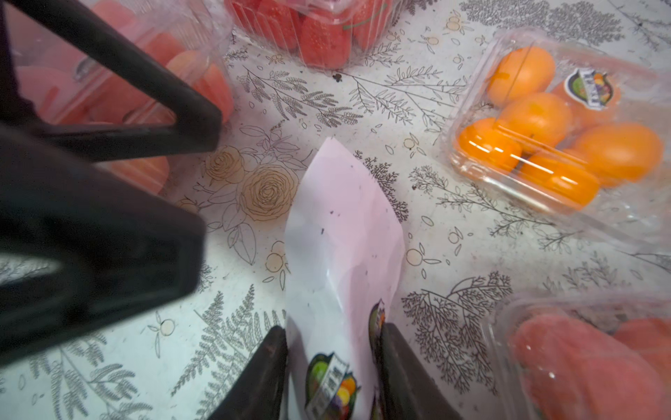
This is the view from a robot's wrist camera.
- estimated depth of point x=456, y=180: 15 centimeters
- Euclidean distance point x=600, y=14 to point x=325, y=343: 31 centimeters
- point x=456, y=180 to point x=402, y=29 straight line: 14 centimeters
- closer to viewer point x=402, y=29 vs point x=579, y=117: point x=579, y=117
